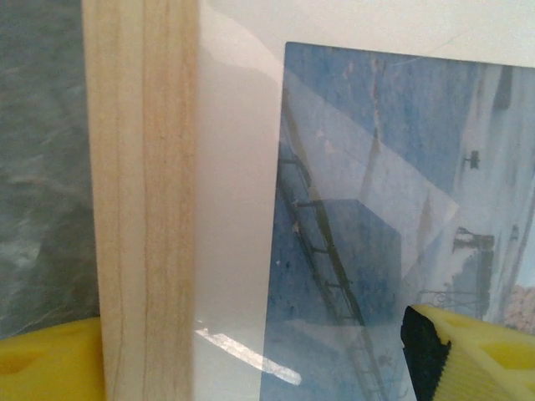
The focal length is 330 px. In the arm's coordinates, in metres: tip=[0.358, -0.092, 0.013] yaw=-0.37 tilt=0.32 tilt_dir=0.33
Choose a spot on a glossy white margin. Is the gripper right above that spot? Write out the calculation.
Glossy white margin: pixel (234, 208)
Going straight down, the gripper lands at: (265, 317)
Gap right in the picture ≈ -0.008 m
Gap up in the picture ≈ 0.034 m
Picture right, in the arm's axes = (cos(yaw), sin(yaw)) = (cos(-0.37), sin(-0.37)) = (0.932, -0.362)
Picture up, in the arm's axes = (-sin(yaw), cos(yaw)) = (0.362, 0.932)
Move = gap right * picture right + gap up * picture up = -0.008 * (0.932, -0.362) + 0.034 * (0.362, 0.932) = (0.005, 0.035) m
Goal = tip + move = (0.358, -0.092) + (0.005, 0.035) = (0.363, -0.057) m
Distance to move = sqrt(0.005^2 + 0.035^2) = 0.035 m
Lined up (within 0.02 m)? 0.035 >= 0.02, so no
